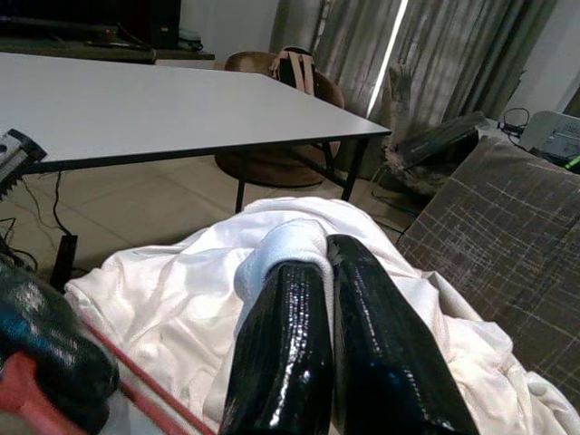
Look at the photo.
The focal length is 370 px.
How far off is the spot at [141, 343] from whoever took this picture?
roughly 0.241 m
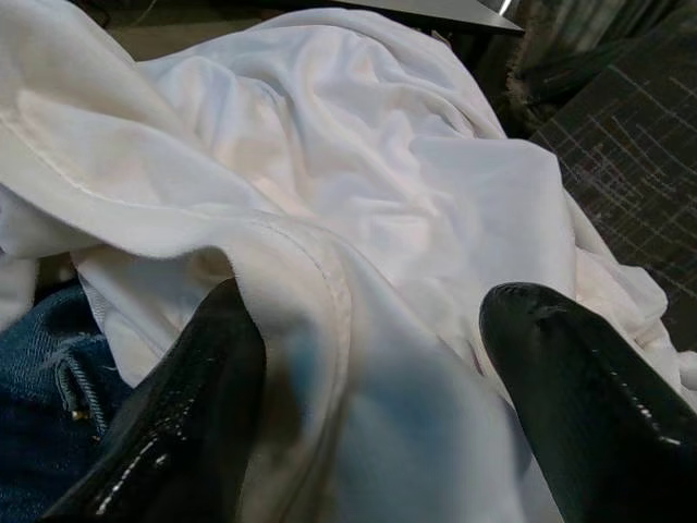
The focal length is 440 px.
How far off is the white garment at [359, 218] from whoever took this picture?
roughly 0.178 m
